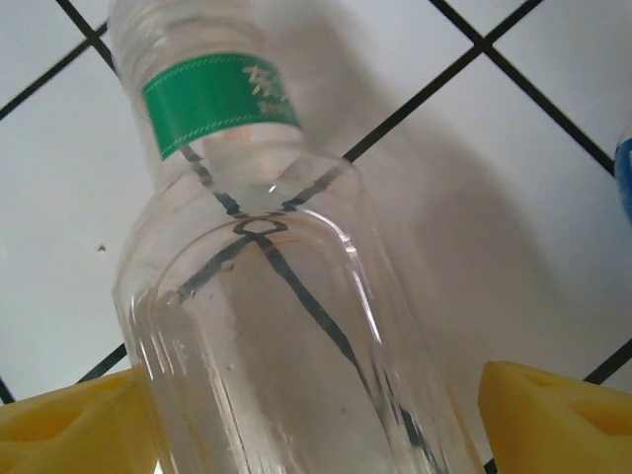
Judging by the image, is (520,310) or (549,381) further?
(520,310)

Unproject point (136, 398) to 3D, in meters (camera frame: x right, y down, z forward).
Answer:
(-0.036, 0.032, 0.078)

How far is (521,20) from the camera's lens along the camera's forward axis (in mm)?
129

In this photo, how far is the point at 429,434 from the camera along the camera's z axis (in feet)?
0.383

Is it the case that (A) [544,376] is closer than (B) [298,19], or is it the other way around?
(A) [544,376]

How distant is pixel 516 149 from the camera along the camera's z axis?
0.408ft

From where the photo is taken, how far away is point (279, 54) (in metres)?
0.136

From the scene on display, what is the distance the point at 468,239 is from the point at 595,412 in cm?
6.2

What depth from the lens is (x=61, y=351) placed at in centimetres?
13.1

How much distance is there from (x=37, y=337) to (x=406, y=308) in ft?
0.411

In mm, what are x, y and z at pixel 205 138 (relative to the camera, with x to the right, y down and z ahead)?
(-24, -22, 85)

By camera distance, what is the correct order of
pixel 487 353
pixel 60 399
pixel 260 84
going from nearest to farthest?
pixel 60 399, pixel 260 84, pixel 487 353

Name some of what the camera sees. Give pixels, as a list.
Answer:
- clear plastic bottle (286, 346)

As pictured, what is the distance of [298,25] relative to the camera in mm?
137

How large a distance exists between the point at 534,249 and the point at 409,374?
5.5cm

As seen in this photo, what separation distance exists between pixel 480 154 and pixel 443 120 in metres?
0.016

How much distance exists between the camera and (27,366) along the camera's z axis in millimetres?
132

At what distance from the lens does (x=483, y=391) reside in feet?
0.296
